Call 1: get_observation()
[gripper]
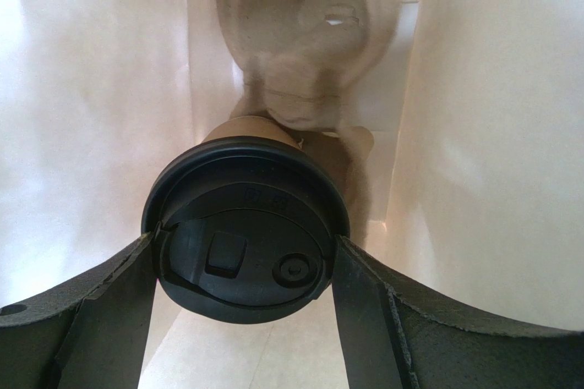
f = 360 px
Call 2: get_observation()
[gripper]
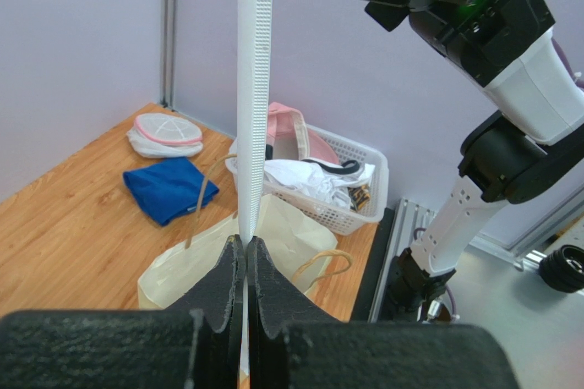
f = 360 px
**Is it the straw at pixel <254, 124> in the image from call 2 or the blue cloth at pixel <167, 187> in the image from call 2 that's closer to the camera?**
The straw.

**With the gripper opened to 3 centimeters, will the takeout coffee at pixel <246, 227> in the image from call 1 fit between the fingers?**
No.

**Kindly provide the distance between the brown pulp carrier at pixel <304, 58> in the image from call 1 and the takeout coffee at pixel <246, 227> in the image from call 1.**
Around 13.5 centimeters.

